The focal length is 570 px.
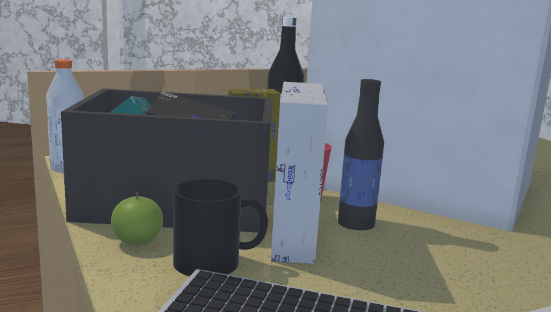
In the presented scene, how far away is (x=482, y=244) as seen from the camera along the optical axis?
0.86 metres

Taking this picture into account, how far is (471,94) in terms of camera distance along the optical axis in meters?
0.90

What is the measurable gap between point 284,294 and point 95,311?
8.43 inches

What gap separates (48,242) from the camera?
1.44 meters

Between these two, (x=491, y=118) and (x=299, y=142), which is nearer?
(x=299, y=142)

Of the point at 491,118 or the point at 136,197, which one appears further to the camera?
the point at 491,118

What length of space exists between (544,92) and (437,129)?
0.794ft

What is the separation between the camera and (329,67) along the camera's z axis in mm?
1009

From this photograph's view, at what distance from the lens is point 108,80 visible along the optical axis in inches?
55.01

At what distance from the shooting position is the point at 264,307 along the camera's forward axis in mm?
630

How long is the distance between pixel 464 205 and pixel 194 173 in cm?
45.1

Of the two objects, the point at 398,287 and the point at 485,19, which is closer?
the point at 398,287

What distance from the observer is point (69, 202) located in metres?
0.85

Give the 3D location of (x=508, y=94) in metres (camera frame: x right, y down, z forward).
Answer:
(0.359, -0.095, 0.876)

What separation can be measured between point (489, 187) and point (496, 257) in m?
0.14

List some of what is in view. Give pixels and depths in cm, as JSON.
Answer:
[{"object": "mug", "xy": [210, 225], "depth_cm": 69.9}, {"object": "box", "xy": [299, 172], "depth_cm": 73.6}, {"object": "bottle", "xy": [362, 162], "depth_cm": 86.0}]

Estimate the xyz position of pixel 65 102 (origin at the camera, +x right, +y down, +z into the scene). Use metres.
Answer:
(-0.383, -0.098, 1.040)

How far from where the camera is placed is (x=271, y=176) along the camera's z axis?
1089mm
